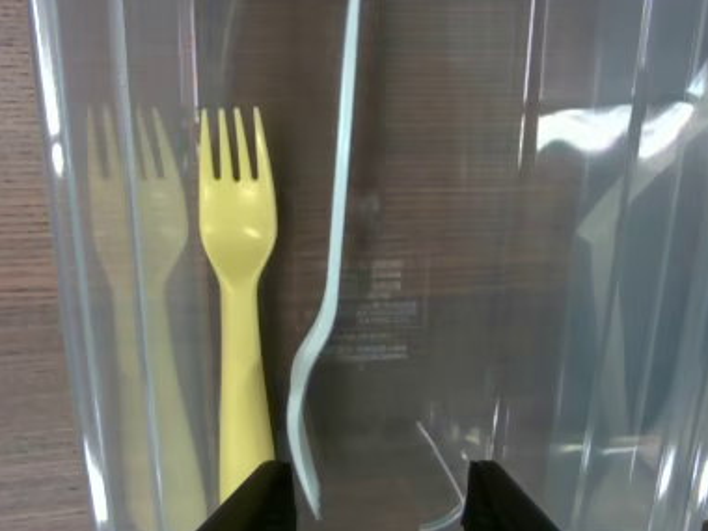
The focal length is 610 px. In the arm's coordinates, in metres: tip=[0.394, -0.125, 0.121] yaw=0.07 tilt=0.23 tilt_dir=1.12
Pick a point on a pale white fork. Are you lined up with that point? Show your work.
Pale white fork: at (330, 258)
Spot straight below the gripper: (341, 277)
Offset right in the image ≈ -0.004 m
Offset up in the image ≈ 0.008 m
Image right, in the arm's axes = (cos(yaw), sin(yaw)) = (cos(0.07), sin(0.07)) = (0.998, 0.070)
Image up, in the arm's axes = (-sin(yaw), cos(yaw)) = (-0.070, 0.998)
Move = offset right * image right + offset up * image up = -0.004 * (0.998, 0.070) + 0.008 * (-0.070, 0.998) = (-0.005, 0.008) m
New position = tip + move = (0.394, -0.125) + (-0.005, 0.008) = (0.389, -0.117) m
Distance to move = sqrt((-0.005)^2 + 0.008^2) = 0.009 m
Lined up (within 0.02 m)? 0.009 < 0.02, so yes
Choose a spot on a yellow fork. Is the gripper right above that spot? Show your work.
Yellow fork: at (231, 293)
Spot straight below the gripper: (341, 277)
Offset right in the image ≈ -0.038 m
Offset up in the image ≈ -0.001 m
Image right, in the arm's axes = (cos(yaw), sin(yaw)) = (cos(0.07), sin(0.07)) = (0.998, 0.070)
Image up, in the arm's axes = (-sin(yaw), cos(yaw)) = (-0.070, 0.998)
Move = offset right * image right + offset up * image up = -0.038 * (0.998, 0.070) + (-0.001) * (-0.070, 0.998) = (-0.038, -0.004) m
New position = tip + move = (0.394, -0.125) + (-0.038, -0.004) = (0.356, -0.129) m
Distance to move = sqrt((-0.038)^2 + (-0.004)^2) = 0.038 m
Lined up (within 0.02 m)? 0.038 >= 0.02, so no
